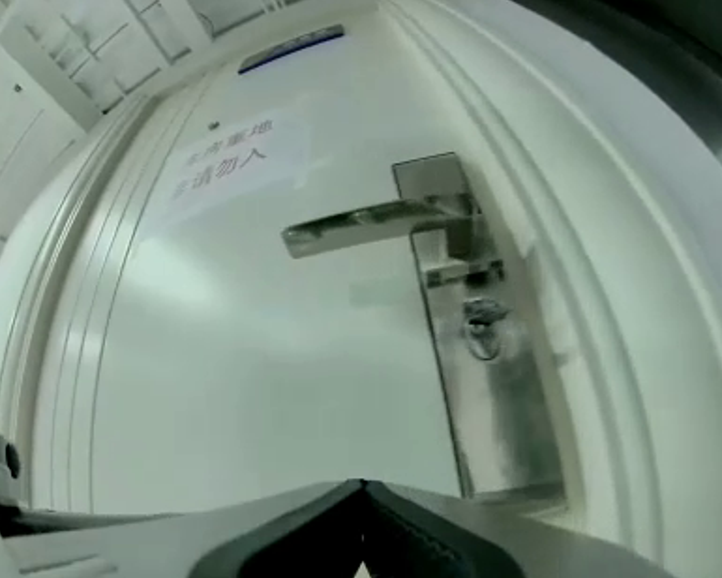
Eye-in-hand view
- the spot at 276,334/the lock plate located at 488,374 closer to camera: The lock plate located at 488,374
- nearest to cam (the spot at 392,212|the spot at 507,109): The spot at 392,212
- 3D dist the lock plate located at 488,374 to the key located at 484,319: 39 mm
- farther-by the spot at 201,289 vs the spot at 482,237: 87 mm
